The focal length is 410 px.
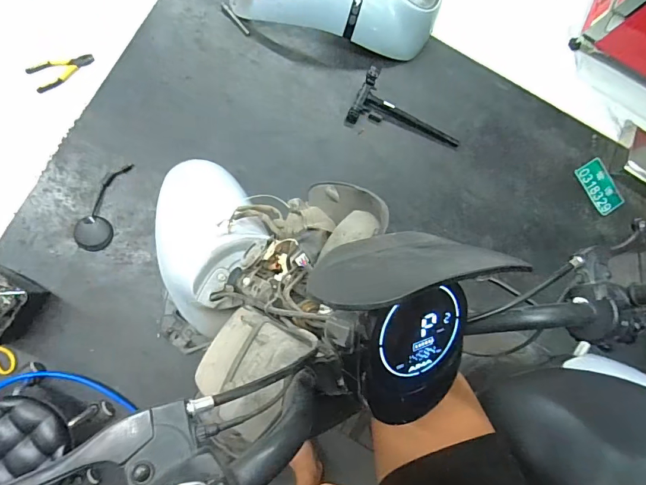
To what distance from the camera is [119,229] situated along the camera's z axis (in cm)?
124.6

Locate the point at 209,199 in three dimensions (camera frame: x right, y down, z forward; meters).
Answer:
(-0.253, -0.096, 0.909)

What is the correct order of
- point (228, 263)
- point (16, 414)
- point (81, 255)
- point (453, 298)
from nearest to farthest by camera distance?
point (453, 298) → point (228, 263) → point (16, 414) → point (81, 255)

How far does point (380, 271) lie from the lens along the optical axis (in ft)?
0.956

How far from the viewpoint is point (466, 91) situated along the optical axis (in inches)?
55.44

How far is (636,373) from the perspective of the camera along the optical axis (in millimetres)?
770

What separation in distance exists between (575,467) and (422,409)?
0.417m

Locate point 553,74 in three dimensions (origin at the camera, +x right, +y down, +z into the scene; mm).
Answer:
(899, -655, 1594)

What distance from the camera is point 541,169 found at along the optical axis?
1.415 m

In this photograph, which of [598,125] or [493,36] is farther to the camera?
[493,36]

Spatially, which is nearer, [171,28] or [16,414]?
[16,414]

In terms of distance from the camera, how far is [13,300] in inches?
43.07

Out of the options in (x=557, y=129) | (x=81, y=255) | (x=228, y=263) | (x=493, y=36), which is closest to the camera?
(x=228, y=263)

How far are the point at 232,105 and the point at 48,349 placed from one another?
3.036ft

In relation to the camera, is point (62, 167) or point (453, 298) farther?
point (62, 167)

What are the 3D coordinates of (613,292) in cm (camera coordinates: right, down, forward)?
(26.9, 4.7, 37.9)

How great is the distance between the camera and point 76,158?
125.7 cm

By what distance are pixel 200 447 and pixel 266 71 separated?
4.378 ft

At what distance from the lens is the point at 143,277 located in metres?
1.262

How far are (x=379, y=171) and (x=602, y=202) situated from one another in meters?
0.806

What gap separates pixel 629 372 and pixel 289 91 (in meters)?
1.188

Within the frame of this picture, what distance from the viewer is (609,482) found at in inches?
22.24

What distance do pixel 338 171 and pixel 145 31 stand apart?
2.546 ft
